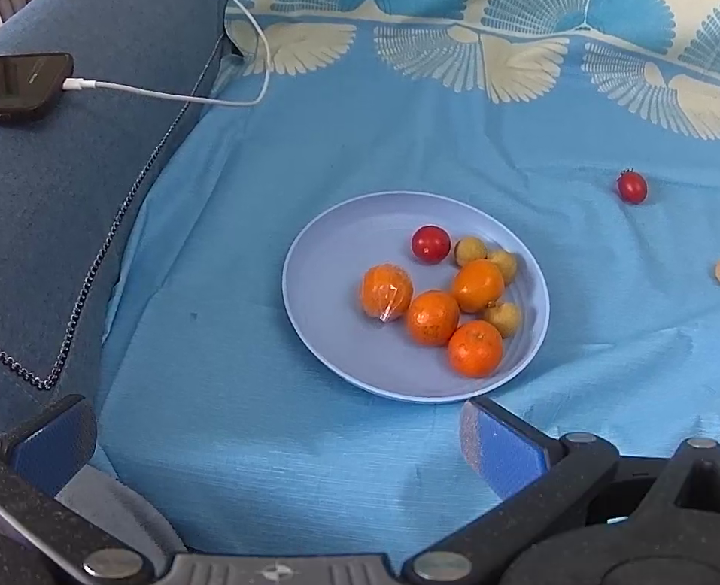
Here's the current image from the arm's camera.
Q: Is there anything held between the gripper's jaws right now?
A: No, nothing
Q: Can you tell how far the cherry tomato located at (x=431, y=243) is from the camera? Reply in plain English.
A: Its depth is about 42.9 cm.
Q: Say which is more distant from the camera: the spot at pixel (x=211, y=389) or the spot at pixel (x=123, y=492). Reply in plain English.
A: That's the spot at pixel (x=211, y=389).
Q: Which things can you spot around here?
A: There is a plate of orange fruits, small tan round items and a red tomato, plus another small red tomato on a blue cloth, a dark device with a cable, and a blue armrest.
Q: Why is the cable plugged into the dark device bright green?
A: It isn't green; the cable plugged into the dark device is white.
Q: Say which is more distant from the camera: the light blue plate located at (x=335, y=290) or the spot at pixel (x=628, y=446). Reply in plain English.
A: The light blue plate located at (x=335, y=290) is more distant.
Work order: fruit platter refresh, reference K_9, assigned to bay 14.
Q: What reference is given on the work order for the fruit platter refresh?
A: The reference on the work order is K_9.
